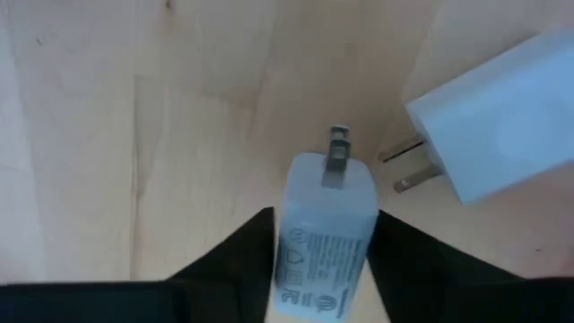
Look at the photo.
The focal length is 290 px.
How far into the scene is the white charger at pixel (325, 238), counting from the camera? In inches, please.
3.3 inches, roughly.

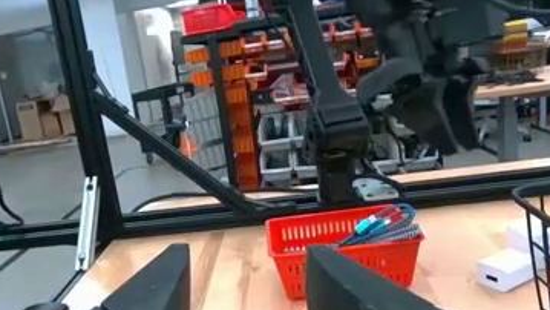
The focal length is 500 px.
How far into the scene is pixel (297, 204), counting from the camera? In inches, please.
29.8 inches, roughly.

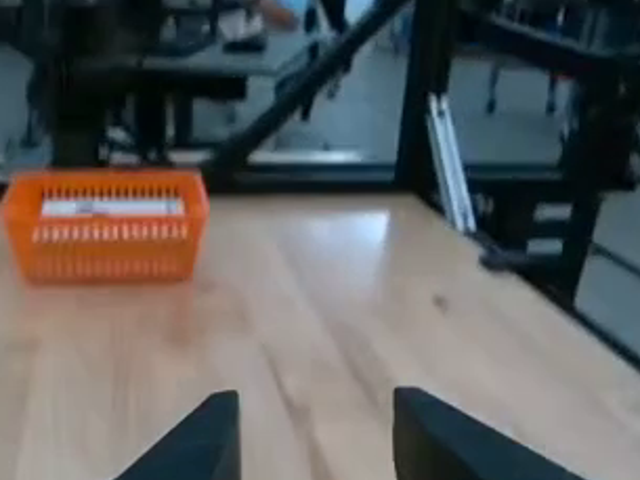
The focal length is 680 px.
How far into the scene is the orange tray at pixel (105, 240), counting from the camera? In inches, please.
19.1 inches, roughly.

